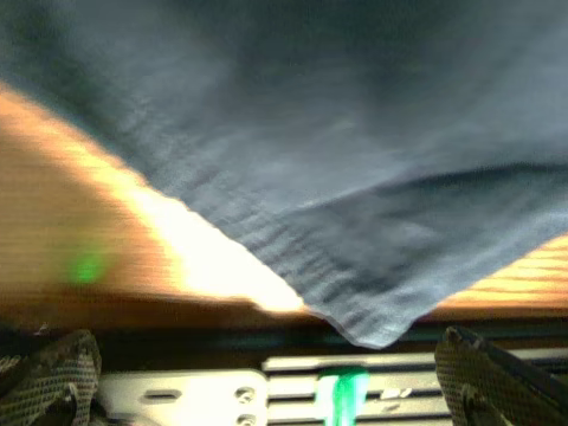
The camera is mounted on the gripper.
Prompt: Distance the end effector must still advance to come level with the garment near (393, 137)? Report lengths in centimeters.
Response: about 6.4 centimeters

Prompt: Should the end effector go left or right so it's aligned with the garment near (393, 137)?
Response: right

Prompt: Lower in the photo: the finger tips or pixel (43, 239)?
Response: the finger tips

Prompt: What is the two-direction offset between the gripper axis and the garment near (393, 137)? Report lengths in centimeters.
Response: 4.5 centimeters to the right and 3.6 centimeters up

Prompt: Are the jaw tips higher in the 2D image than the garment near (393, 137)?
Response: no

